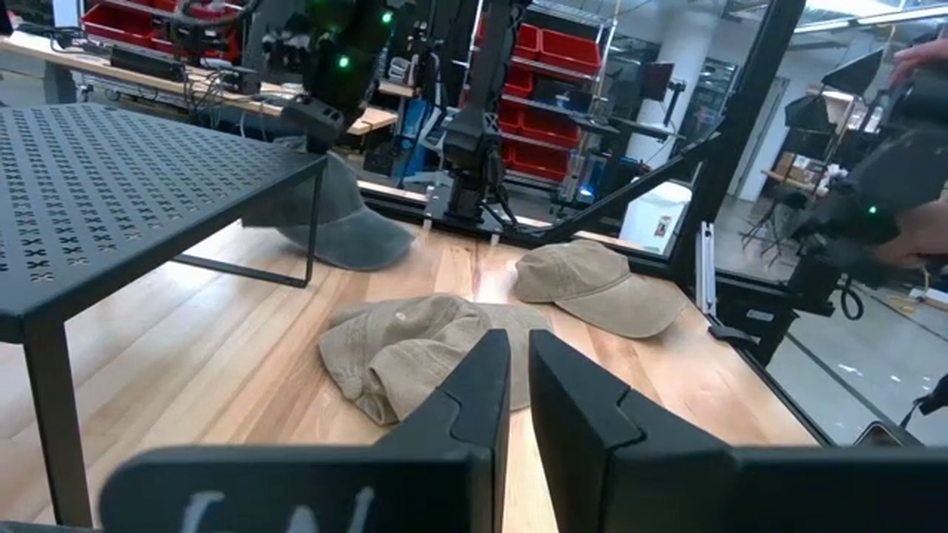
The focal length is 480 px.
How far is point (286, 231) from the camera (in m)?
0.537
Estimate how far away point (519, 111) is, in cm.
439.6
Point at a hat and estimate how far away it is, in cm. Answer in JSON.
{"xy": [573, 274], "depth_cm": 58.4}
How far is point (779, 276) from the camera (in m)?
0.890
